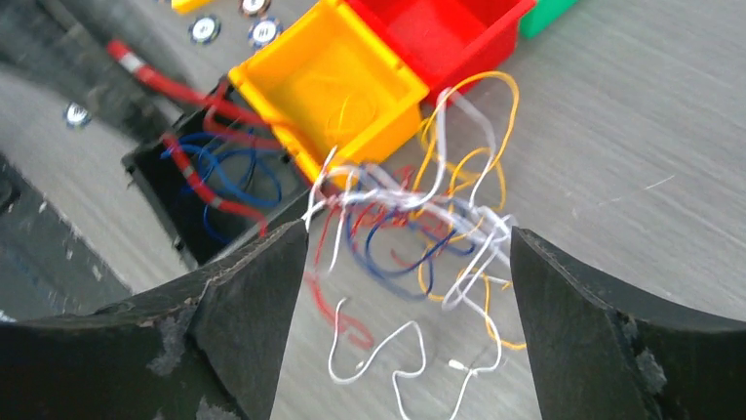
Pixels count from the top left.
The yellow bin located at [325, 82] is located 33.7 cm from the end effector's fingertips.
Relative to the jaws, the side-to-side position of the red bin located at [437, 0] is 2.6 cm to the right.
Counting only the direction the gripper points, the red bin located at [437, 0] is ahead of the jaw tips by 36.6 cm.
